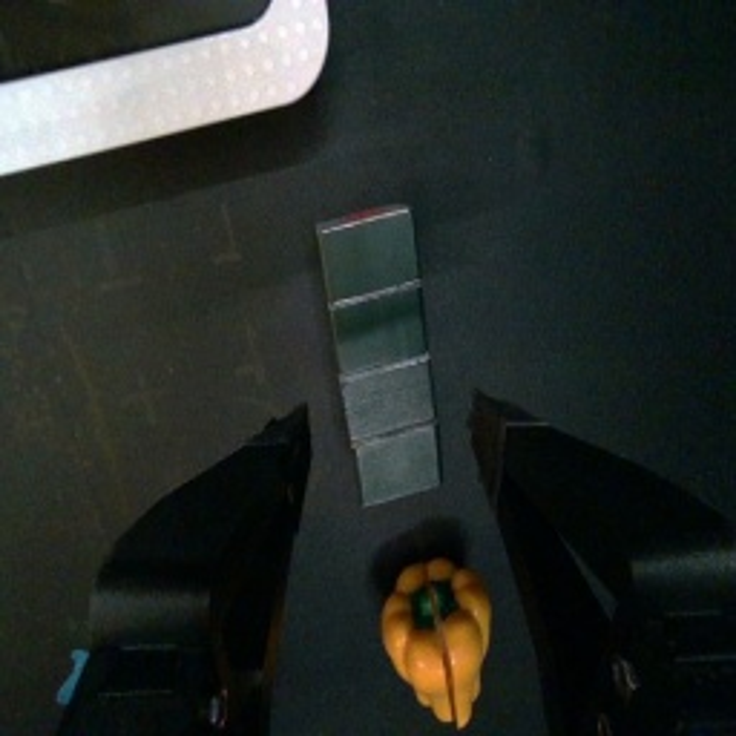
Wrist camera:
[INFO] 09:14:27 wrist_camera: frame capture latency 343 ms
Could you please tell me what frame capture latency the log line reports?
343 ms
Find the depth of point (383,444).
0.186 m
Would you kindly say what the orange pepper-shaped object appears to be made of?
It appears to be made of shiny plastic.
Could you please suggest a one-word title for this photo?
Gripper
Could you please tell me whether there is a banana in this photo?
No, there isn't.
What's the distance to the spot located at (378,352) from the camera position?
0.177 m
